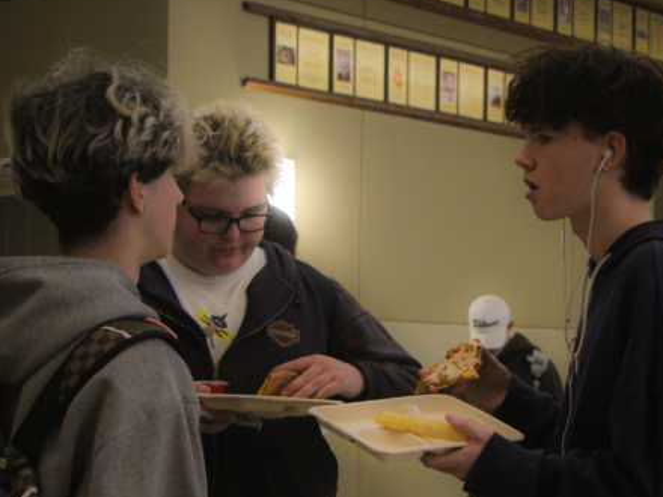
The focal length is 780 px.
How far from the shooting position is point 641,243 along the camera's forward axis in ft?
4.95

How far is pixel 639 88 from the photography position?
1609 millimetres

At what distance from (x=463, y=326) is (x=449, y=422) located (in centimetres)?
331

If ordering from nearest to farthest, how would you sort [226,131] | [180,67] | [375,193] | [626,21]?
[226,131]
[180,67]
[375,193]
[626,21]

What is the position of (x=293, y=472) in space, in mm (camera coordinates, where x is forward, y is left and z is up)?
(2119, 102, -602)

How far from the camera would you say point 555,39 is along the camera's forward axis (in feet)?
17.6

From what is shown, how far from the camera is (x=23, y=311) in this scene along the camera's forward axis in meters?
1.27

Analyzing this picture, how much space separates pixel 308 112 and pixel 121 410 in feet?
10.9

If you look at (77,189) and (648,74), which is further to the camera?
(648,74)

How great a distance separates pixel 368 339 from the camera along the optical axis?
90.6 inches

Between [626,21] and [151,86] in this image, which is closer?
[151,86]

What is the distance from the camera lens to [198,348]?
2095 millimetres

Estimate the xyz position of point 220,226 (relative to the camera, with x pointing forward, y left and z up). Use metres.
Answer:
(2.18, 0.31, 0.06)

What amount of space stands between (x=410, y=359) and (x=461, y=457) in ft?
2.62

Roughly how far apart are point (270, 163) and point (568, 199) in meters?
0.93

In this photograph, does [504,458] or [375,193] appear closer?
[504,458]

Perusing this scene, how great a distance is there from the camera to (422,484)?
463 cm

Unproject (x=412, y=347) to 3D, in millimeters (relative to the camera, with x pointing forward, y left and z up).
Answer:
(4641, -481, -589)

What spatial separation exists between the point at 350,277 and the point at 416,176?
2.58 feet

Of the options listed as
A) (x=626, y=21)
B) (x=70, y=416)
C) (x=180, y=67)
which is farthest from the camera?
(x=626, y=21)

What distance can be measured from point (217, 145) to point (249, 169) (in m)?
0.11

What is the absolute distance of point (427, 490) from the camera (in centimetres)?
464

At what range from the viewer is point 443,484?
15.4ft
